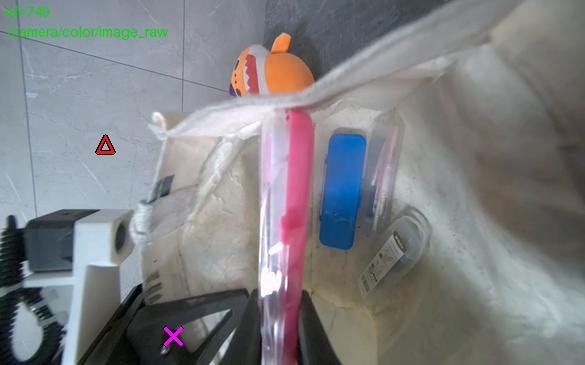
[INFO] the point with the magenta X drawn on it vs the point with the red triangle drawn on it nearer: point with the magenta X drawn on it
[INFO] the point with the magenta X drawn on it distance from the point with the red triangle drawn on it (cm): 44.1
